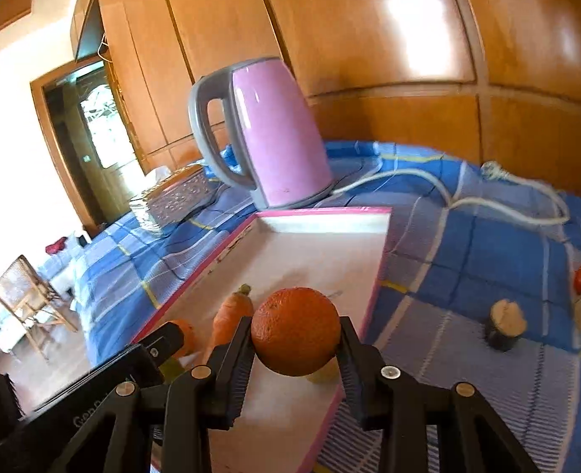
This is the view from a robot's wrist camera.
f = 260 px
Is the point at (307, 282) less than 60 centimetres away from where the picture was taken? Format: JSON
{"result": true}
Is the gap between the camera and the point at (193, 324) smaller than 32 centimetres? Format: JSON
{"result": true}
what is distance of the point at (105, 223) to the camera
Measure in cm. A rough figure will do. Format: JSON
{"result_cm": 332}
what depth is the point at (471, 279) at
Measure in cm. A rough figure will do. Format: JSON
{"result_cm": 19}
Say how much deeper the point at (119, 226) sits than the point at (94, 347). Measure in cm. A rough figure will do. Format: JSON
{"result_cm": 49}
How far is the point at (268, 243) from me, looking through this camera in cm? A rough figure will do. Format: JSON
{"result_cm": 33}
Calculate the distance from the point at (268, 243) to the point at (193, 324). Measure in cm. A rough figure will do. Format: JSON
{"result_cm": 14}
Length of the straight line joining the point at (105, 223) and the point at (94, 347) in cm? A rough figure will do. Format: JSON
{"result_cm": 408}
